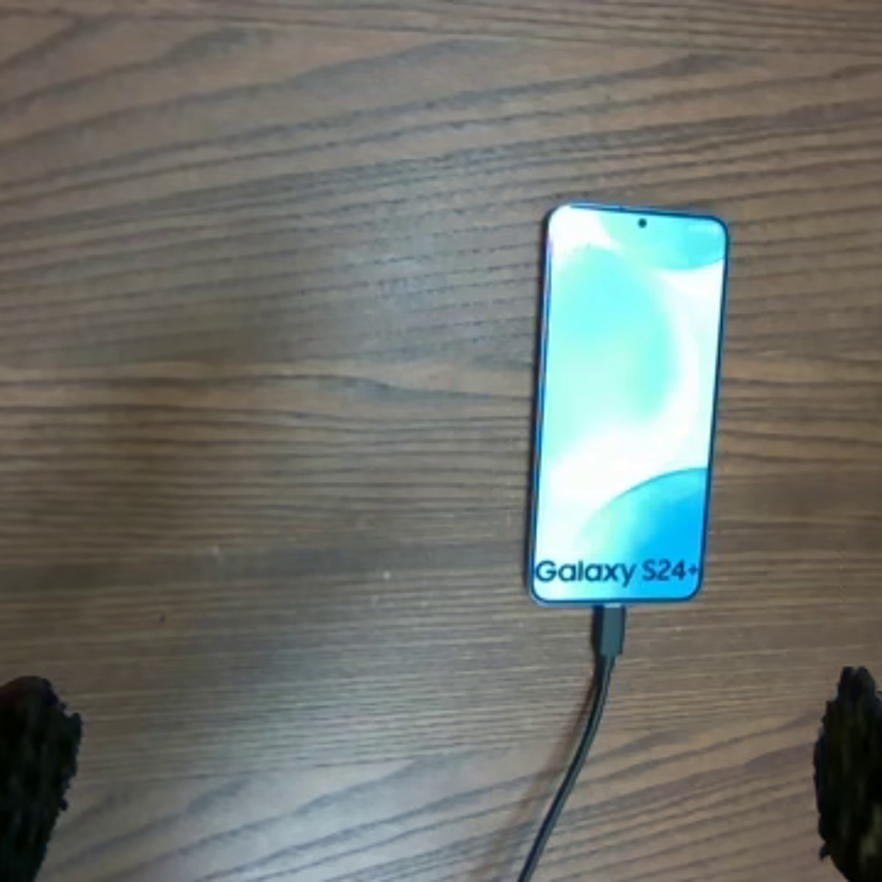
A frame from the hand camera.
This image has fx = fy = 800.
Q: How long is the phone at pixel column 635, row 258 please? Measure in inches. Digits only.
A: 6.2
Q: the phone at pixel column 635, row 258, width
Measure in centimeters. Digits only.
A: 7.4
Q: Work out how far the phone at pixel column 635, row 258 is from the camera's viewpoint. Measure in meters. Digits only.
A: 0.311
